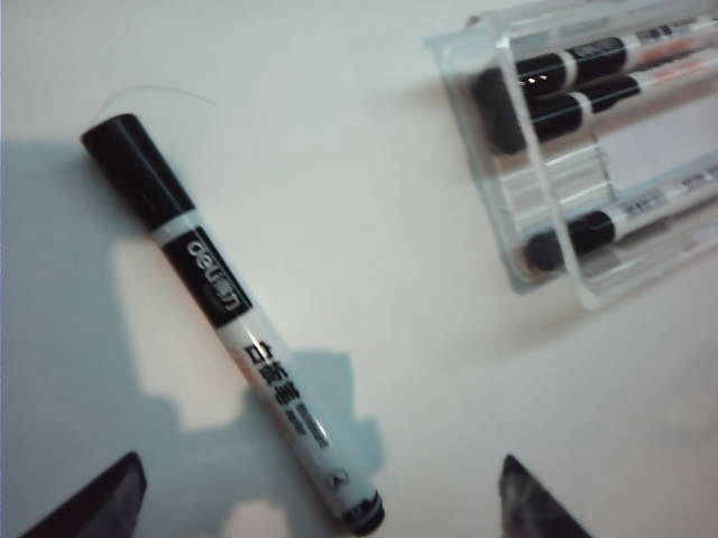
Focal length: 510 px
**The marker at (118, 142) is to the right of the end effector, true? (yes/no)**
no

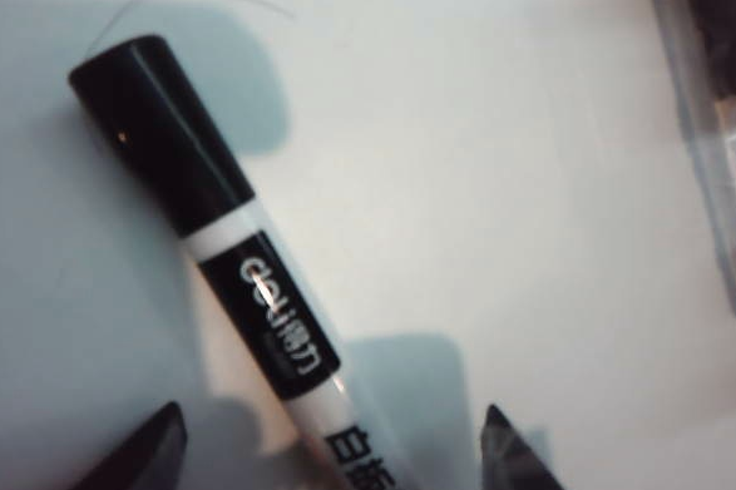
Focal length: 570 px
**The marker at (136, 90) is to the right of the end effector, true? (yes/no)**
no

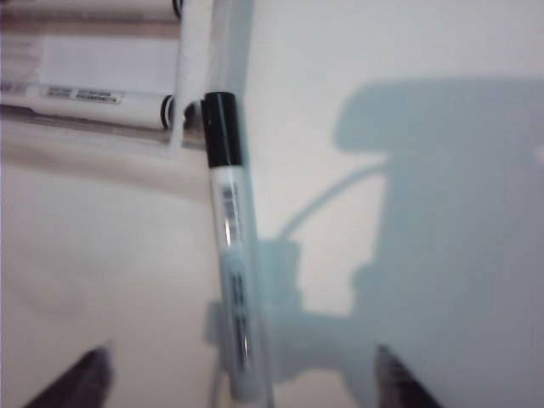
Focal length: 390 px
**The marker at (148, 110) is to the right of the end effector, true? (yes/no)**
no

